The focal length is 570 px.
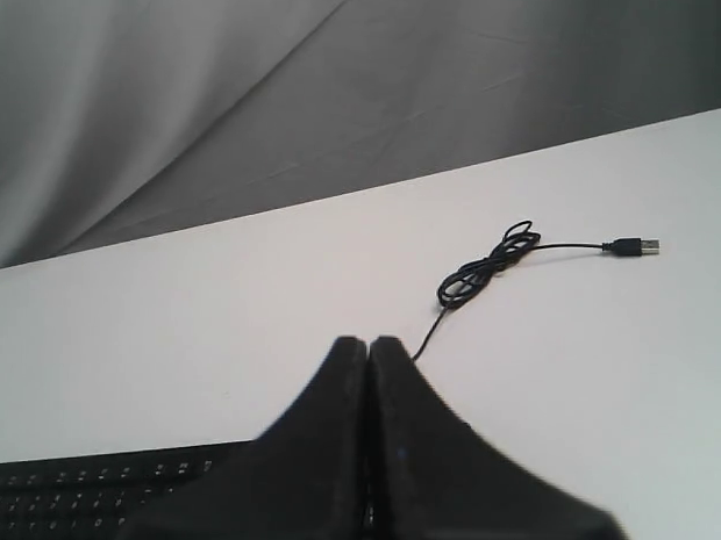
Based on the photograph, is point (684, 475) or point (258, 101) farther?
point (258, 101)

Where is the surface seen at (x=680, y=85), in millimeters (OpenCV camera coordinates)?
(592, -343, 1059)

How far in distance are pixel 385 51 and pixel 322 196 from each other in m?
0.355

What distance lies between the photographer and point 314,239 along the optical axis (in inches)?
25.71

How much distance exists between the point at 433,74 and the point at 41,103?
81.6cm

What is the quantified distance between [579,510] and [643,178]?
0.564 meters

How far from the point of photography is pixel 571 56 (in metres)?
1.059

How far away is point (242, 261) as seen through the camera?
0.662 m

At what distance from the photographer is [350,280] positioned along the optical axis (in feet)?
1.847

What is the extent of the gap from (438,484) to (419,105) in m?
1.156

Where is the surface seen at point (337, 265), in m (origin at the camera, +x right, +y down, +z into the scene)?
(-0.023, -0.005, 0.592)

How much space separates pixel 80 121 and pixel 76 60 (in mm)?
128

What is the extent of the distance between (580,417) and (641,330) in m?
0.086

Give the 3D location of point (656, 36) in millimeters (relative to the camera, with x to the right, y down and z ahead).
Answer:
(529, -419, 1021)

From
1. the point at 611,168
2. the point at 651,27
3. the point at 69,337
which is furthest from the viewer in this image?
the point at 651,27

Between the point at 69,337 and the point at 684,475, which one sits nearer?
the point at 684,475

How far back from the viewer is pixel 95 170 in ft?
4.257

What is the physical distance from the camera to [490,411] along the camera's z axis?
38.7 cm

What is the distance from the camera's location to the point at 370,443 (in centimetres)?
10.4

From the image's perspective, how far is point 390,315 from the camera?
0.500 metres

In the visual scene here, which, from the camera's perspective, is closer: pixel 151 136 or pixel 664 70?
pixel 664 70

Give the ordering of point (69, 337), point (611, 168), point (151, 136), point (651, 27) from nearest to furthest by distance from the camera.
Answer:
point (611, 168), point (69, 337), point (651, 27), point (151, 136)

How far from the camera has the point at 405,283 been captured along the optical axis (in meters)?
0.530
